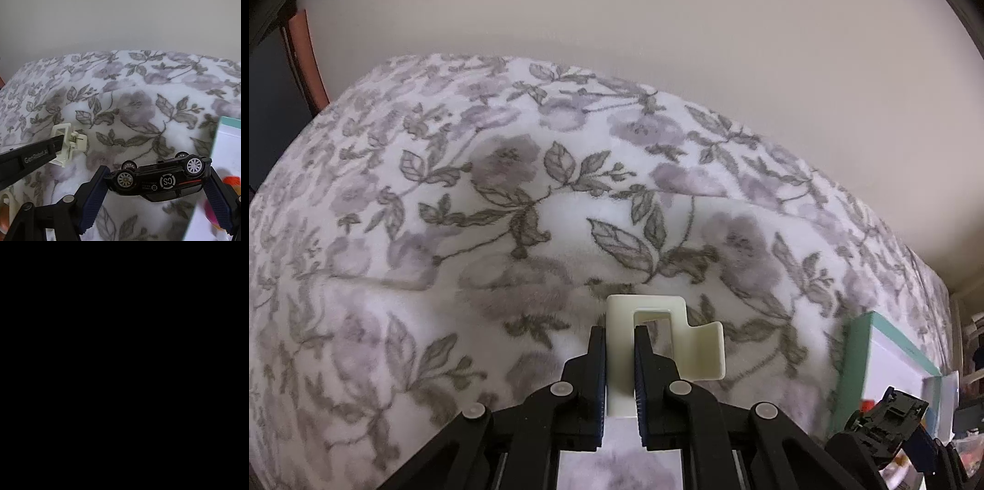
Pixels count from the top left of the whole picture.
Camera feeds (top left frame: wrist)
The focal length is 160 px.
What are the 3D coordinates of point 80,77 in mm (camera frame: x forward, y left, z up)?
(371, 104, 105)

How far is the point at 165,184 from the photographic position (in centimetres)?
8.5

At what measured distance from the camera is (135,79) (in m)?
0.303

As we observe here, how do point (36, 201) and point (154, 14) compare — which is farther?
point (154, 14)

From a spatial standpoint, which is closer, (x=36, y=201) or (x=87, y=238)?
(x=87, y=238)

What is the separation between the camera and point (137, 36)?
360 millimetres

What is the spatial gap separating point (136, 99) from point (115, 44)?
0.238 metres

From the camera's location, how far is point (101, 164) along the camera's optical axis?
0.699 ft

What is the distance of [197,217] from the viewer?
13.2 centimetres

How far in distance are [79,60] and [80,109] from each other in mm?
220

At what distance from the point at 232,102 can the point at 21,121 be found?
1.523 ft

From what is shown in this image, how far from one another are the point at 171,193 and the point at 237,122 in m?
0.142

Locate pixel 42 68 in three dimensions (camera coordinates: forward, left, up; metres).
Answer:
(0.510, 0.301, 0.188)

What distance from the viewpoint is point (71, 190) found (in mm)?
202

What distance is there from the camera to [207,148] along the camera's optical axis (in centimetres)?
17.8

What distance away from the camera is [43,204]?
0.199 meters

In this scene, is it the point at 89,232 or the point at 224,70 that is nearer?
the point at 89,232
